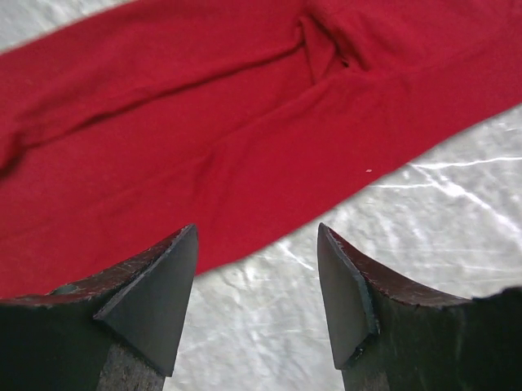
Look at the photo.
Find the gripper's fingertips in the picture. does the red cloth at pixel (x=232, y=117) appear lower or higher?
higher
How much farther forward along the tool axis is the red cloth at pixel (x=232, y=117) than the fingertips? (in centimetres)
17.1
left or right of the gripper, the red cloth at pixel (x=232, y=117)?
left
